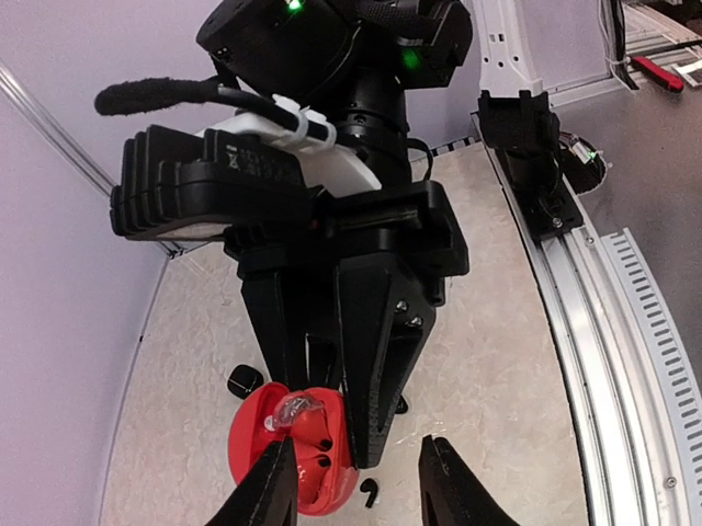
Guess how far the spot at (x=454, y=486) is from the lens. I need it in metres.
Close to 0.067 meters.
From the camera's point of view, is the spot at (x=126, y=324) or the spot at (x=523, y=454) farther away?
Looks like the spot at (x=126, y=324).
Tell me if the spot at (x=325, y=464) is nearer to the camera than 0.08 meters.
No
